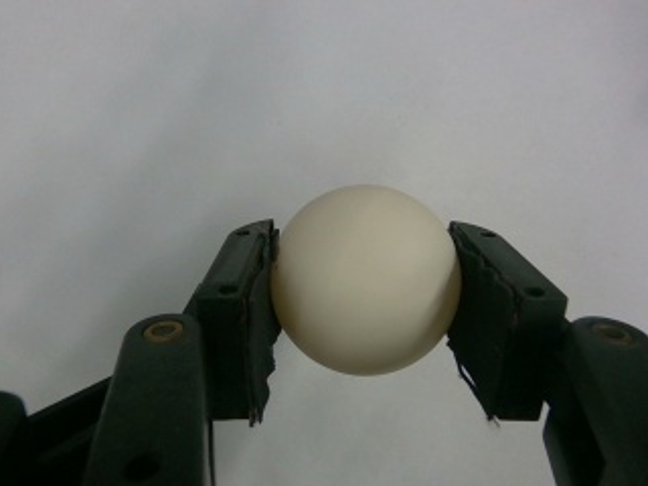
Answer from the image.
A string stretched from the spot at pixel (x=385, y=387) to the spot at pixel (x=357, y=458) would measure 0.030 metres.
The distance between the lens and the spot at pixel (x=23, y=67) is 0.173 metres.
The spot at pixel (x=412, y=375) is at a depth of 0.180 metres.
The range from the camera to the spot at pixel (x=215, y=82) is 0.182 metres.
The segment joining the spot at pixel (x=215, y=82) and the spot at pixel (x=94, y=124) has a length of 0.051 metres.
